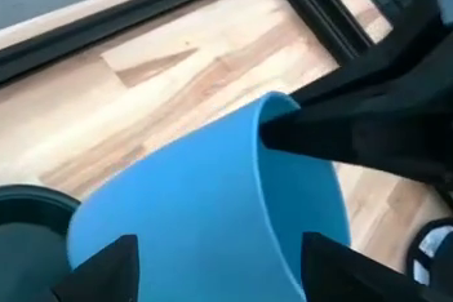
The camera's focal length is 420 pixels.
The distance separating the cup from the fingertips is 1.9 centimeters.
